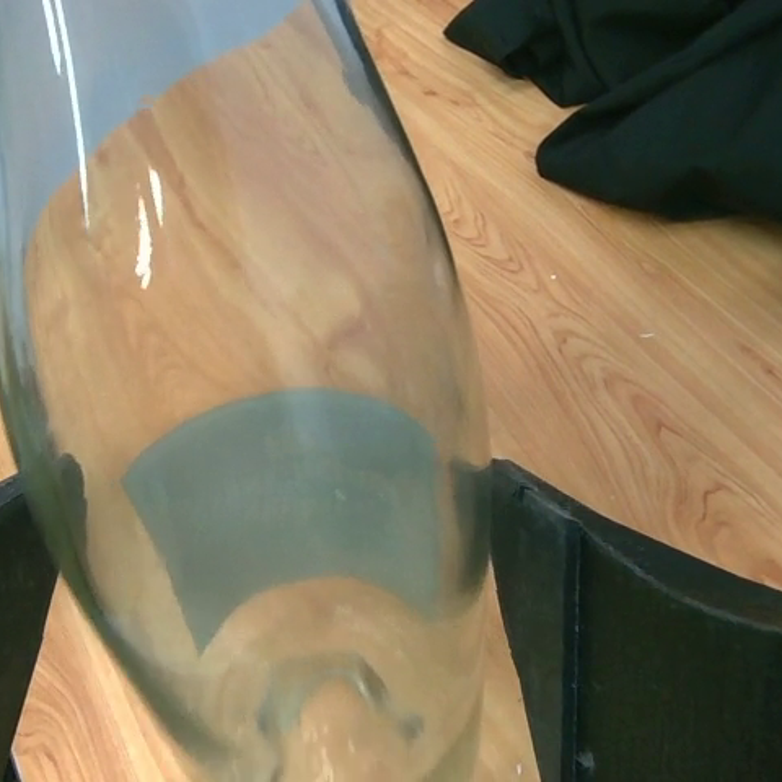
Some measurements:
<question>Measure the sideways offset of the black cloth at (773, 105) from the jaws. Reply in plain English.</question>
<answer>My estimate is 25.6 cm right.</answer>
<question>Estimate the distance between the camera and the black cloth. Reply in plain English.</question>
<answer>36.9 cm or so.</answer>
